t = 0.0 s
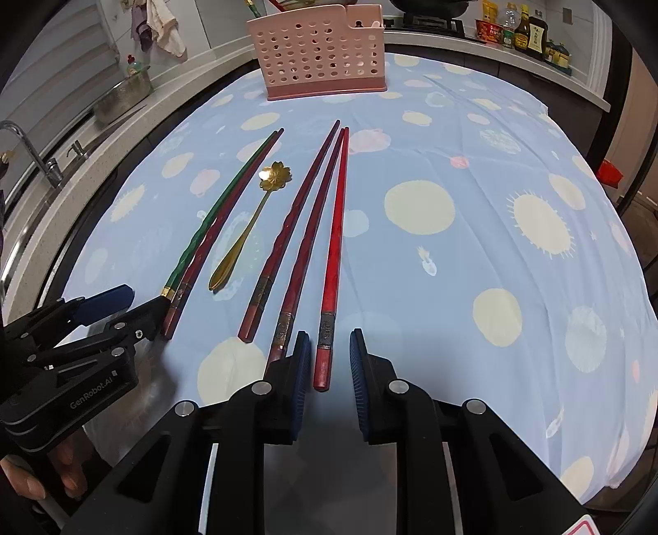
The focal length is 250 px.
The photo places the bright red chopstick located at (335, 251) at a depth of 15.4 cm.
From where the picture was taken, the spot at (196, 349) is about 13.3 cm away.
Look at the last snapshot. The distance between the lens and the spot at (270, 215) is 18.0 cm.
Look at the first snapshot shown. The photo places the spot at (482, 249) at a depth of 14.3 cm.
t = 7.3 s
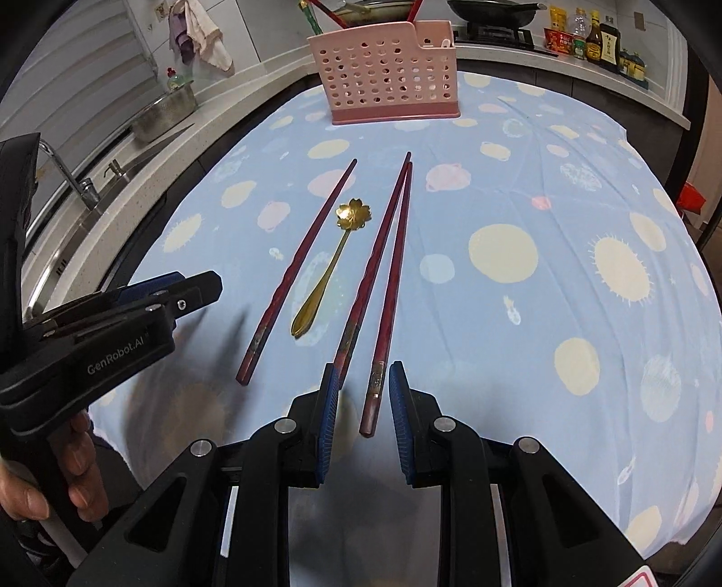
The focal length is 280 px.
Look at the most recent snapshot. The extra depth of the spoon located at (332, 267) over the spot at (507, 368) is 6.2 cm.
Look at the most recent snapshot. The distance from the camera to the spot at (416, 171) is 23.9 cm.
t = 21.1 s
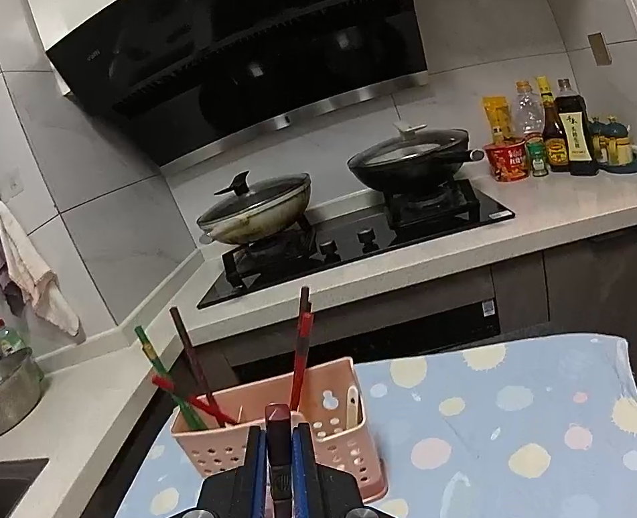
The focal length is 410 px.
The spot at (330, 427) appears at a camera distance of 41.4 cm.
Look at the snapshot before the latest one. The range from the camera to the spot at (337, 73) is 27.4 cm.
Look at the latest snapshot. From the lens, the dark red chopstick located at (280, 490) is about 10.8 cm away.
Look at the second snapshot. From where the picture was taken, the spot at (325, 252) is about 20.5 cm away.
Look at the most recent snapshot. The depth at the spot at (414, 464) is 40.5 cm.
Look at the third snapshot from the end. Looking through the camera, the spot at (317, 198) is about 18.0 cm away.
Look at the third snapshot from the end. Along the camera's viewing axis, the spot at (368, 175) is 18.8 cm out.
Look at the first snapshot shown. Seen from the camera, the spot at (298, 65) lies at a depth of 26.6 cm.
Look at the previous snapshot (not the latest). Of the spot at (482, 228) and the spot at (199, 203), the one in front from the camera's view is the spot at (482, 228).
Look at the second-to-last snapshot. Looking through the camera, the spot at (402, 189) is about 22.8 cm away.
